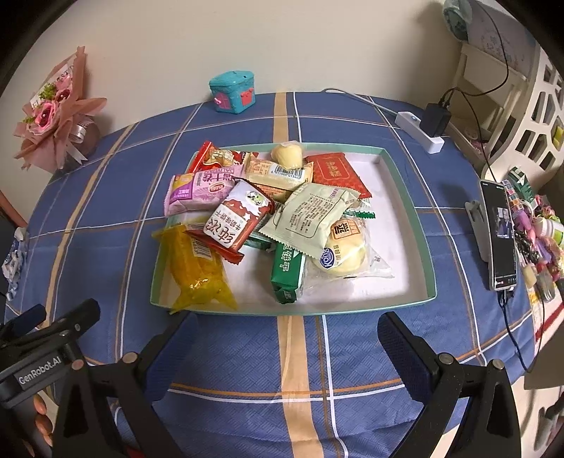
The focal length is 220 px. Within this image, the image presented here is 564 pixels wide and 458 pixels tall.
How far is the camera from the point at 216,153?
0.254 m

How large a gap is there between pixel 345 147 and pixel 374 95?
348 millimetres

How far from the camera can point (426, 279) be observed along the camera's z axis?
200 mm

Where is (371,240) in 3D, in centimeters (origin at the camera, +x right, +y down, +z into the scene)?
(10.2, -0.9, 24.4)

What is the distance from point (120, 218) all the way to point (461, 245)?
52.8 cm

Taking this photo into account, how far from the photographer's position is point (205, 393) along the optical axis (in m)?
0.168

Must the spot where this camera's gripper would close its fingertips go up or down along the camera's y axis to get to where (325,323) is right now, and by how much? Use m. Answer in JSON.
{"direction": "down", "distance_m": 0.038}

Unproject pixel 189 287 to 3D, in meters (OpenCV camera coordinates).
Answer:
(-0.086, 0.036, 0.179)

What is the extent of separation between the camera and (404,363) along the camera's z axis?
73 millimetres

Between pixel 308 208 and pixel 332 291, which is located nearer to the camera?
pixel 308 208

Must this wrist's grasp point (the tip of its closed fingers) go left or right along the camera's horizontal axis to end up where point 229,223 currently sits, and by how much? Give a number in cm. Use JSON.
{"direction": "left", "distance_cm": 5.3}

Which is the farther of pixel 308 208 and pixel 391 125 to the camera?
pixel 391 125

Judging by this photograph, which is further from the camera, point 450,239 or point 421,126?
point 421,126

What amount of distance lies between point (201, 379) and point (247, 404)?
5.2 centimetres

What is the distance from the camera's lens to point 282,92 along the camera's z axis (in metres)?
0.454

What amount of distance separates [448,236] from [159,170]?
478 mm

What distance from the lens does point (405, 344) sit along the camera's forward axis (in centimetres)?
7.4

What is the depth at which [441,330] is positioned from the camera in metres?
0.189

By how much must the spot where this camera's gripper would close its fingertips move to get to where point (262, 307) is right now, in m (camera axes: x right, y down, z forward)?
(-0.025, 0.024, 0.082)

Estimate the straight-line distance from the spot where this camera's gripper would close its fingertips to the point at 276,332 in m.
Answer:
0.085

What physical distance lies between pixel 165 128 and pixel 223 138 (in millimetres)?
192

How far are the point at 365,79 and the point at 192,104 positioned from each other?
0.465 meters

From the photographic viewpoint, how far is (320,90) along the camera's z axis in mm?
451

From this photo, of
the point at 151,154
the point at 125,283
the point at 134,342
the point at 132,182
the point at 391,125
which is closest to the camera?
the point at 134,342

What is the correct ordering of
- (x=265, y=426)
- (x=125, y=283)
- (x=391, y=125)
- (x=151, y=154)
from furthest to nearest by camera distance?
(x=391, y=125) → (x=151, y=154) → (x=125, y=283) → (x=265, y=426)

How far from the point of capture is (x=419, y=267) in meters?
0.215

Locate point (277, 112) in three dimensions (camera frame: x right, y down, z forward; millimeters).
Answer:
(-17, -284, 390)
